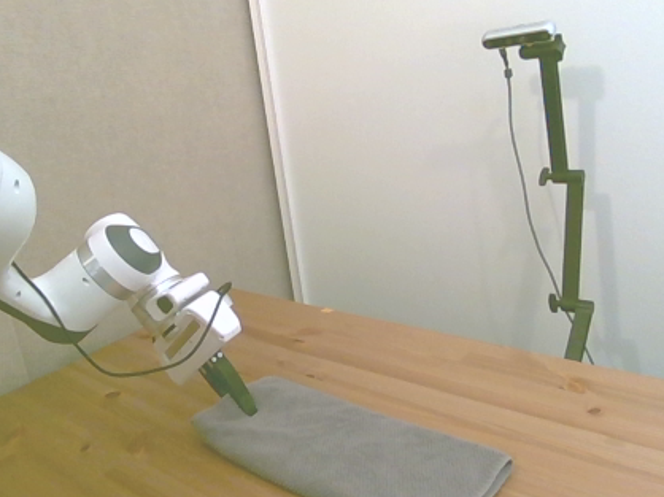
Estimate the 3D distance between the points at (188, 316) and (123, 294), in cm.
9.4
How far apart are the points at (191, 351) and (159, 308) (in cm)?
8.1
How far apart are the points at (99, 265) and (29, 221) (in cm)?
16.4
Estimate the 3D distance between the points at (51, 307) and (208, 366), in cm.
23.1
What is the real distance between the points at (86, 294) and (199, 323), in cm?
15.2
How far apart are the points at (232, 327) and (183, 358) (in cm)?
12.8
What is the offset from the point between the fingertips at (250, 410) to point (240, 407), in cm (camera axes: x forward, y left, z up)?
-0.9, 1.2, 0.7
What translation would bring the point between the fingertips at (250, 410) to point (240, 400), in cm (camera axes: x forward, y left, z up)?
-1.2, 1.2, 1.7
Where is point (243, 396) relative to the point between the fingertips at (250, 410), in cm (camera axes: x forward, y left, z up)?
-0.6, 0.8, 2.2
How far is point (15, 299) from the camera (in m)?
0.736
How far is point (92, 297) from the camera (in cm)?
80.6
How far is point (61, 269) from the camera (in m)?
0.817
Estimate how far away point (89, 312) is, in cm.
81.2
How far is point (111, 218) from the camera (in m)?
0.908
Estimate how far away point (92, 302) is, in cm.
80.8
